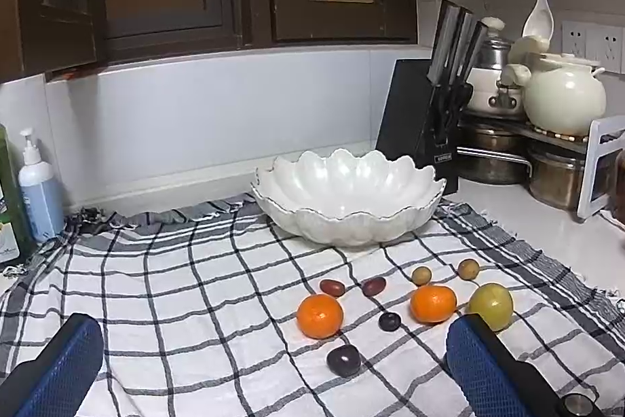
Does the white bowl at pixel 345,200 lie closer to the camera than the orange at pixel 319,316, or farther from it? farther
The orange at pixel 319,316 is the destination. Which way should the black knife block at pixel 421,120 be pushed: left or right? left
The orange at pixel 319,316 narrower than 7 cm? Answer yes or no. yes
